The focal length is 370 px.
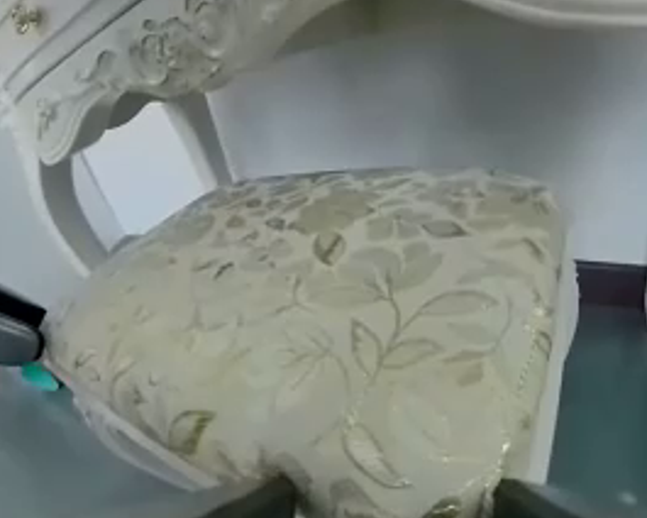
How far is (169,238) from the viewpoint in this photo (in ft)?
0.635

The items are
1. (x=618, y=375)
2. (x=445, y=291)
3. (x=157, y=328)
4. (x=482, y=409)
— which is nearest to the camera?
(x=482, y=409)

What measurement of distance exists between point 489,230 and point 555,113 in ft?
1.709

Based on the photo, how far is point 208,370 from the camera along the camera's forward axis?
12.1 centimetres

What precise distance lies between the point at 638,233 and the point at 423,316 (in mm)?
658

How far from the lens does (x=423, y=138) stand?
0.638m

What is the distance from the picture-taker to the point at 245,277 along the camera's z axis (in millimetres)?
146

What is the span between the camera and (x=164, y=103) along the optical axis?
0.752 m

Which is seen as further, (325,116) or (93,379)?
(325,116)

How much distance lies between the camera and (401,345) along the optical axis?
0.343 feet

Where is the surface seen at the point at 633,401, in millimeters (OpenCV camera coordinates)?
(499, 226, 437)

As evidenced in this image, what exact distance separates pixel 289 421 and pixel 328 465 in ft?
0.056

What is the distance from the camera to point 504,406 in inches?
3.42

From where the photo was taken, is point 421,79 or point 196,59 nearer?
point 196,59

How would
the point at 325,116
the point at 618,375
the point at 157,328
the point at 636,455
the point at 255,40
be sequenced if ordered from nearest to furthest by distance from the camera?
the point at 157,328, the point at 255,40, the point at 636,455, the point at 618,375, the point at 325,116

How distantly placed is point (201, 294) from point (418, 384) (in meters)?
0.093

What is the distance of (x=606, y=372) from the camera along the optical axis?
50.1cm

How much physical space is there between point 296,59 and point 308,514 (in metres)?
0.732

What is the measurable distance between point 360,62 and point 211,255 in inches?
22.64

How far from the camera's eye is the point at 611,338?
541 millimetres

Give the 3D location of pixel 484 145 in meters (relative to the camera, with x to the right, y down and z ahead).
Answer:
(0.269, -0.202, 0.587)

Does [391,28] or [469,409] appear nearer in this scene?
[469,409]

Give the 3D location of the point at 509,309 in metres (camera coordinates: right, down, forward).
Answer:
(0.057, 0.015, 0.104)
